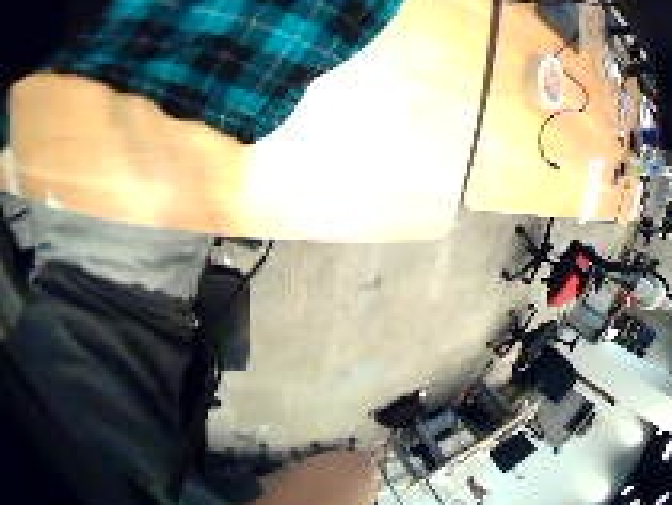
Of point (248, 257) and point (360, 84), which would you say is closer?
point (360, 84)

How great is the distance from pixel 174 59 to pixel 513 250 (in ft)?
7.043

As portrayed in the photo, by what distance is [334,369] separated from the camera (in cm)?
156.9

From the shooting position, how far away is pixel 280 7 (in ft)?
0.470

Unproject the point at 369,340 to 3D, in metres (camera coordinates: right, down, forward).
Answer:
(0.196, 0.554, 1.539)

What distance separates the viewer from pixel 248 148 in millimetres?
229

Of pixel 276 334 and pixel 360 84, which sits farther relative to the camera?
pixel 276 334

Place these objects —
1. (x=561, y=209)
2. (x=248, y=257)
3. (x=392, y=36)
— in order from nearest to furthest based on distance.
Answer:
(x=392, y=36) → (x=561, y=209) → (x=248, y=257)

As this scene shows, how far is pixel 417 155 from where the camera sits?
274 millimetres

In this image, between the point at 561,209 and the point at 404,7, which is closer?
the point at 404,7

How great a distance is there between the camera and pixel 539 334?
1.659 m

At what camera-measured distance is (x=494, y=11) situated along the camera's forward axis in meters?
0.233

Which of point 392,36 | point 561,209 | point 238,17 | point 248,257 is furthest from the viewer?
point 248,257

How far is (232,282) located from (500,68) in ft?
1.977

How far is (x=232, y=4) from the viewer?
134 mm

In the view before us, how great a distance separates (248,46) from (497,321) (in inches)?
99.46

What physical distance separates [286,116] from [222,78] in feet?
0.239

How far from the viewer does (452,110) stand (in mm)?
254

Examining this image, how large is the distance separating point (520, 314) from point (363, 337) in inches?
69.75

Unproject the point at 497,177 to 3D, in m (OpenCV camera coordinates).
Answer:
(0.297, -0.124, 0.381)

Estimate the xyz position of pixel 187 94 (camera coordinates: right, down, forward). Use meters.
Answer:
(-0.147, -0.138, 0.182)

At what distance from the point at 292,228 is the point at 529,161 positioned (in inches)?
18.73

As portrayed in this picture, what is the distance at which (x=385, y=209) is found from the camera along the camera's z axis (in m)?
0.299
